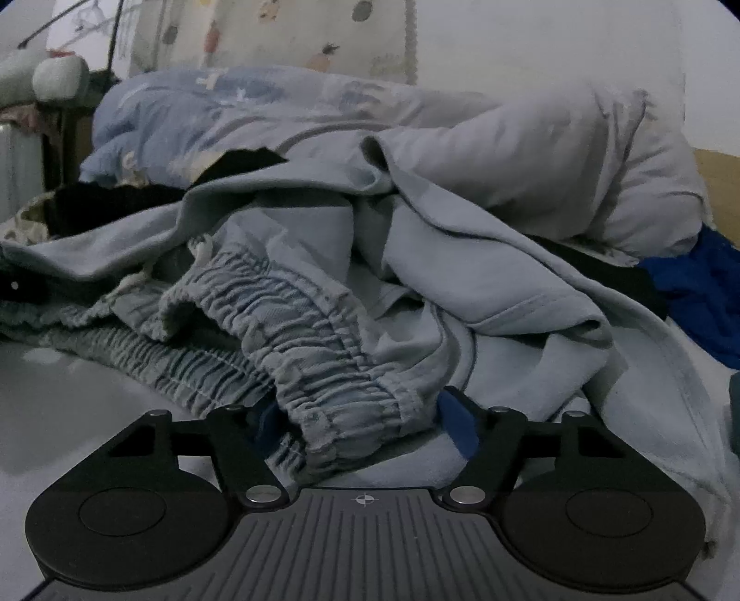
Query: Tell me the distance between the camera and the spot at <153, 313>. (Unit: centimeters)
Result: Roughly 18.5 cm
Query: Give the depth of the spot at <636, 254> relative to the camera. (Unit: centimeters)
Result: Roughly 52.4 cm
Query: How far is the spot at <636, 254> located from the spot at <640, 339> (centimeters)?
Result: Roughly 51.7 cm
